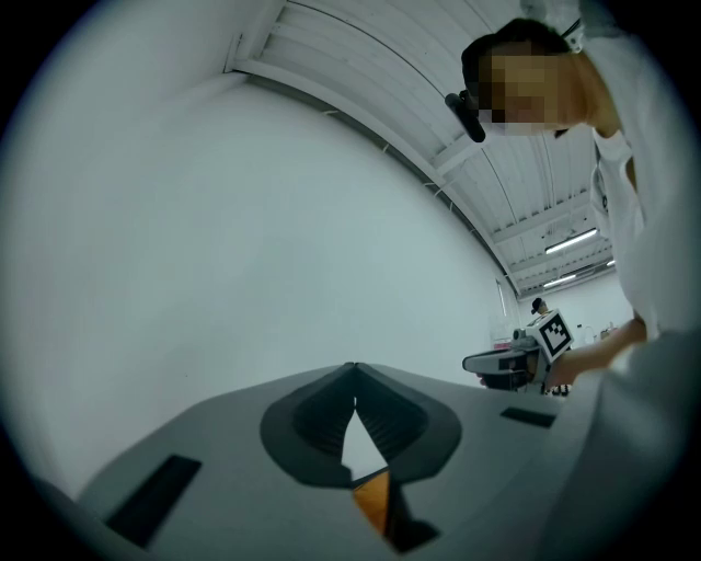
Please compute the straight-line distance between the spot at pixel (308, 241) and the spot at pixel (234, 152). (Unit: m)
0.509
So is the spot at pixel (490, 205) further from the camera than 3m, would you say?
No
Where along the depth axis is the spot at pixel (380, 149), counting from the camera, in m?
1.251
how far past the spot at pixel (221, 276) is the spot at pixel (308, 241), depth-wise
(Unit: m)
0.193
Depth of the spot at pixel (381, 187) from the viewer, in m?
1.003
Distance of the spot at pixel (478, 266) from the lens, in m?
1.780
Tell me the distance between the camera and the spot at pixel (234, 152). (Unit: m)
0.489
